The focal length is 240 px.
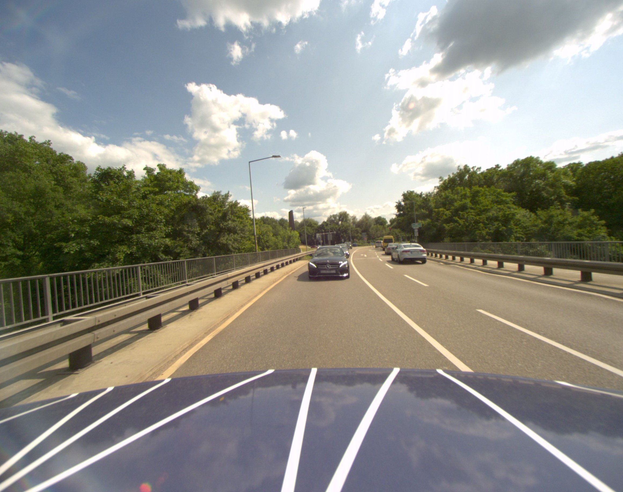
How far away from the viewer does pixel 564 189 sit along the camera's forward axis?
46.2 meters

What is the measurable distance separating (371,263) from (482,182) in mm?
45100

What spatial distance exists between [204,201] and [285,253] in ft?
38.8

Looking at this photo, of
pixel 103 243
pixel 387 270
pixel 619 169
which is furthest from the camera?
pixel 619 169

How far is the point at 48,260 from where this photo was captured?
20472 mm

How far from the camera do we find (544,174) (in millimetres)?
46180

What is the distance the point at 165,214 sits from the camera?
58.7 ft

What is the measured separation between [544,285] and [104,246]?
69.3ft

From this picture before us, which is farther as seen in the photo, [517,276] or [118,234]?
[118,234]

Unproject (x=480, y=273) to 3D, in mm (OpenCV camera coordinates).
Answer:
(8037, 1333, 11464)

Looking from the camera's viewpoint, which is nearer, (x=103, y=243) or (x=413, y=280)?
(x=413, y=280)

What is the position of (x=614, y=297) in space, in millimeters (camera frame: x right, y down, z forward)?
(7747, 1326, 6121)

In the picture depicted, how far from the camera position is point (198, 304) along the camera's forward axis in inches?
206

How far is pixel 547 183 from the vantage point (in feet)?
138

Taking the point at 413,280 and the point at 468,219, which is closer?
the point at 413,280

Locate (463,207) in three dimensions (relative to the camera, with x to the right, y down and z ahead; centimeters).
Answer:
(2274, -569, 3609)

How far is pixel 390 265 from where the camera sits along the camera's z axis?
16800 millimetres

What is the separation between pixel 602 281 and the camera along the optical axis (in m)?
7.62

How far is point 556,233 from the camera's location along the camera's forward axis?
31.6m

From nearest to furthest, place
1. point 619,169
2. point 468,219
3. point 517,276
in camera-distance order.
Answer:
1. point 517,276
2. point 468,219
3. point 619,169

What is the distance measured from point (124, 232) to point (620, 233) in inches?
2744

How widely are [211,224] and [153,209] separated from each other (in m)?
5.07

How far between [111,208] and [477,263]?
74.4ft
